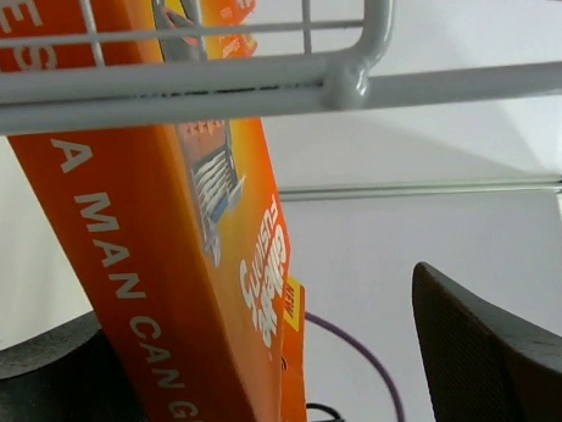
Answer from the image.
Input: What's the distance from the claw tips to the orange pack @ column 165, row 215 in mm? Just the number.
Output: 79
